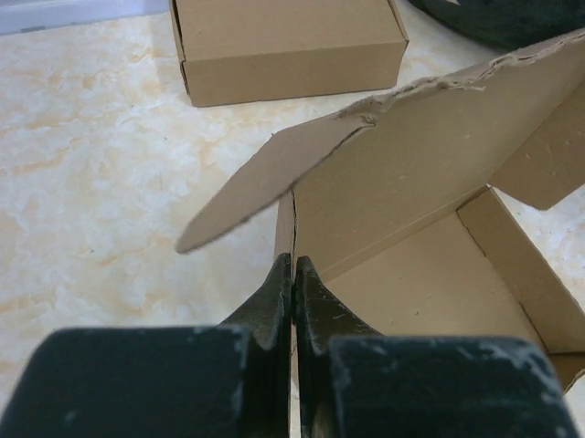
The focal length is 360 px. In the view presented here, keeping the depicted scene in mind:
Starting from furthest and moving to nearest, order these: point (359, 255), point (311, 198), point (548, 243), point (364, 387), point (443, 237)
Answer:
1. point (548, 243)
2. point (443, 237)
3. point (359, 255)
4. point (311, 198)
5. point (364, 387)

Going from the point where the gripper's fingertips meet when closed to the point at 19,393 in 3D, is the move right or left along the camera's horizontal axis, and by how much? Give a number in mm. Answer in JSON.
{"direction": "left", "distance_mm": 25}

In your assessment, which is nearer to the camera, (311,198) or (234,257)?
(311,198)

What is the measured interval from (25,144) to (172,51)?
19.9 cm

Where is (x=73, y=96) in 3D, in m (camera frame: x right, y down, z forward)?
(-0.257, -0.142, 0.406)

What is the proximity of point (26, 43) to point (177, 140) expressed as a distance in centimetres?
22.4

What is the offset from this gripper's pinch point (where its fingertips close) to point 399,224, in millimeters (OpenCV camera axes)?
(89, -14, 164)

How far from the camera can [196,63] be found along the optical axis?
0.371 m

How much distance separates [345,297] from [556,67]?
0.246 meters

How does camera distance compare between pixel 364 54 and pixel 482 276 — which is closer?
pixel 482 276

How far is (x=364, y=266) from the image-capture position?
1.204 feet

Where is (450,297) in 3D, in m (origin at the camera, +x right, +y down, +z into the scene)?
(0.159, 0.081, 0.368)

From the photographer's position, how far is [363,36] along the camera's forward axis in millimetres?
408

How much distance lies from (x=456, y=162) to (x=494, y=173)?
0.371 feet

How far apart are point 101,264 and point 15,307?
80 mm

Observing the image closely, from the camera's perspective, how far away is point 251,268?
1.196 feet

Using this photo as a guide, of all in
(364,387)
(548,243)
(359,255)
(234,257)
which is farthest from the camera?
(548,243)

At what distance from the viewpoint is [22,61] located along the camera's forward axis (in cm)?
41.3

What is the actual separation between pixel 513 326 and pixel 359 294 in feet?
0.545

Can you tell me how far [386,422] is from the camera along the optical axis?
0.029 metres

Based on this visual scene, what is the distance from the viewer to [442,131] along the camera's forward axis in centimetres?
19.1

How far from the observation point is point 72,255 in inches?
13.68

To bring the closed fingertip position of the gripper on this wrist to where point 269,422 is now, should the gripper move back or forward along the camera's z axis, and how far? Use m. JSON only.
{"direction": "back", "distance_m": 0.090}

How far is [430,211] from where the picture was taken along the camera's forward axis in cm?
33.2

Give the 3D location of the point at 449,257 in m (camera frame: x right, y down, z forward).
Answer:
(0.164, 0.041, 0.383)

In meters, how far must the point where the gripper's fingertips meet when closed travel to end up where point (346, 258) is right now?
0.174

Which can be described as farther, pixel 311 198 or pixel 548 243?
pixel 548 243
